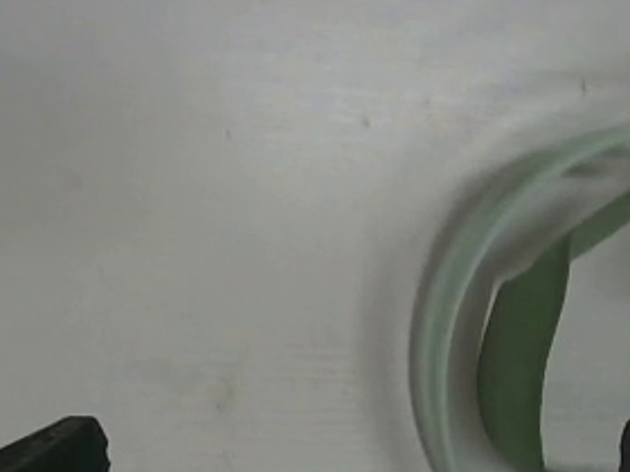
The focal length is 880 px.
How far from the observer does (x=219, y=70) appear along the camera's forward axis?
0.306m

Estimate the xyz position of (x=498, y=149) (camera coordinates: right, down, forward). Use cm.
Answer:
(6.9, -3.2, 33.0)

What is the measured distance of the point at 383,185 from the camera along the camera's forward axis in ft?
1.044

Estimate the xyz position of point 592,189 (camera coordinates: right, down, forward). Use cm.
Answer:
(10.9, -1.8, 33.9)

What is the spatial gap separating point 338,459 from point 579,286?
4.55 inches

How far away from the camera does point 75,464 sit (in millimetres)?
134

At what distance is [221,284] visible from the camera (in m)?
0.303

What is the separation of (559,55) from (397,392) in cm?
14.2

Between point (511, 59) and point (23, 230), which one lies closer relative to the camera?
point (23, 230)

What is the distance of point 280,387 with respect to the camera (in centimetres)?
30.6

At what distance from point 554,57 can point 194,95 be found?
0.136 meters

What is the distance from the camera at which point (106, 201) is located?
29.5 centimetres

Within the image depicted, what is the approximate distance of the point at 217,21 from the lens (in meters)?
0.306

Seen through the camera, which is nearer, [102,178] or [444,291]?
[102,178]

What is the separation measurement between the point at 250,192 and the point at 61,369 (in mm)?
85

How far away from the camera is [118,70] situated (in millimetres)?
298

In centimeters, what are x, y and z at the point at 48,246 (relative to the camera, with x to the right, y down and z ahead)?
(-8.4, 0.4, 29.0)

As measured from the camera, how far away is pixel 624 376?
339 mm

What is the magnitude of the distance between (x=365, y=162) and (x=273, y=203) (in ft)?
0.119

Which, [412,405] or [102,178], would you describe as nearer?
[102,178]

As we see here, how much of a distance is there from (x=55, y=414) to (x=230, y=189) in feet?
0.305
